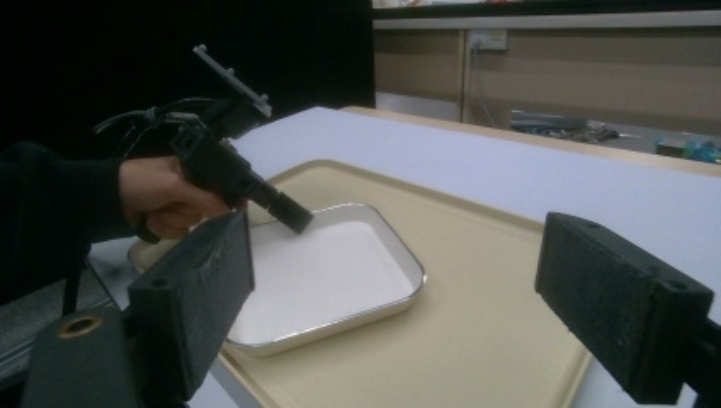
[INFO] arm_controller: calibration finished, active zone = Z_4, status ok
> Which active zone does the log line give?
The log line gives the active zone as Z_4.
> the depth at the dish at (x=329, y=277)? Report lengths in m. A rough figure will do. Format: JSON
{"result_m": 0.31}
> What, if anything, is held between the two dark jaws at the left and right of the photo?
Nothing is held between the jaws.
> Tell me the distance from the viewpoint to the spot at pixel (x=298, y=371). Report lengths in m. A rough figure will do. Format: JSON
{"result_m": 0.24}
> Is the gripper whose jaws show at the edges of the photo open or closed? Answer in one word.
Open
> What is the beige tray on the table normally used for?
Carrying or holding items
